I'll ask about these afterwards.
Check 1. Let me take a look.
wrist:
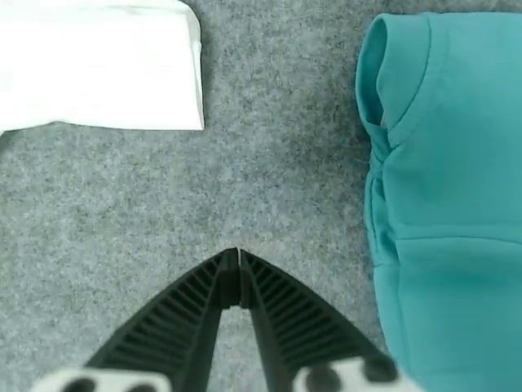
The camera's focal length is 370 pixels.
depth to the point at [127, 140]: 208 millimetres
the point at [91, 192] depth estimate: 210 millimetres
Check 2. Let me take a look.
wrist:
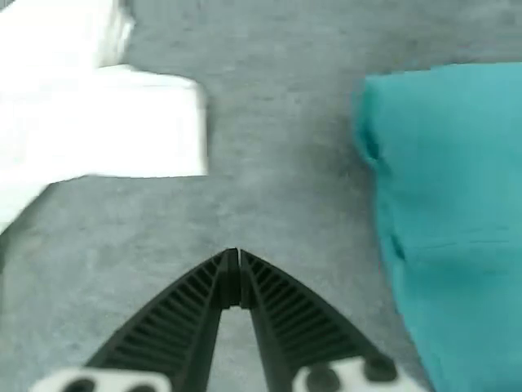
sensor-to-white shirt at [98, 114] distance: 253 millimetres
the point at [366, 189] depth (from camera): 235 millimetres
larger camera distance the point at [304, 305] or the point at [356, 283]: The point at [356, 283]
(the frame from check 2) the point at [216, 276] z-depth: 117 millimetres
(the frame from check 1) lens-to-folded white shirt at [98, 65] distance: 196 millimetres
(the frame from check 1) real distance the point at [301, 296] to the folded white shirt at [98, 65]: 165 millimetres
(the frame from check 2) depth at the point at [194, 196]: 250 millimetres
